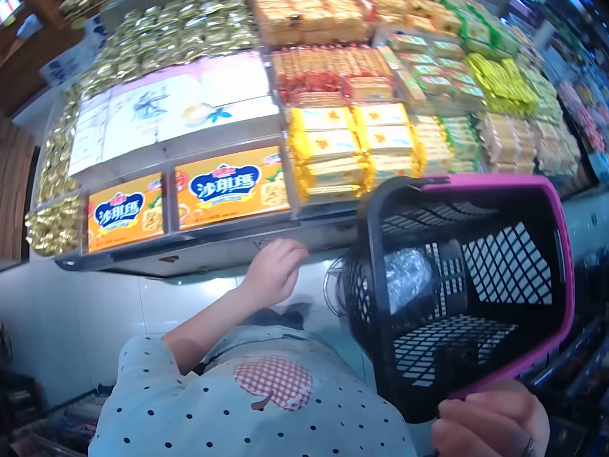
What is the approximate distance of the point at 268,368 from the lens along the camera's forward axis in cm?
21.4

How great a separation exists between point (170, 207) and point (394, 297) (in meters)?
0.678

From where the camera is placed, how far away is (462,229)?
795 millimetres

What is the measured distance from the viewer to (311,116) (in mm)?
523

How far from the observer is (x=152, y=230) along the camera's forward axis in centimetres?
56.4

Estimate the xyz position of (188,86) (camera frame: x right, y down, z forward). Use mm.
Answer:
(-283, -375, 559)

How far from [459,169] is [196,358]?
82.4cm

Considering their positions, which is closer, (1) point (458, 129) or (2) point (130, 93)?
(2) point (130, 93)

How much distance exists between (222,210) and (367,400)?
491 mm

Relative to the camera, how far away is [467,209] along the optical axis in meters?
0.518

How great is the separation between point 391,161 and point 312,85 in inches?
10.16

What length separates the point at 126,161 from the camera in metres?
0.542

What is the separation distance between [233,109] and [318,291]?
1078 millimetres

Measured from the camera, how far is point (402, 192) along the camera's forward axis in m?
0.379

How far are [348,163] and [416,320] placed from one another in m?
0.569

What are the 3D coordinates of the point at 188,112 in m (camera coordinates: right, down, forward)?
(-0.265, -0.283, 0.540)

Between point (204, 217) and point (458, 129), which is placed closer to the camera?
point (204, 217)

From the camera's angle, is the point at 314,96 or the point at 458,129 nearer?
the point at 314,96

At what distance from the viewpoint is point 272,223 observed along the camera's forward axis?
708 mm

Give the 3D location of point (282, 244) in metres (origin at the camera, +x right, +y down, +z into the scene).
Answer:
(-0.031, 0.023, 0.370)

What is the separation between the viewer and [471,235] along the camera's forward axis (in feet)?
2.518
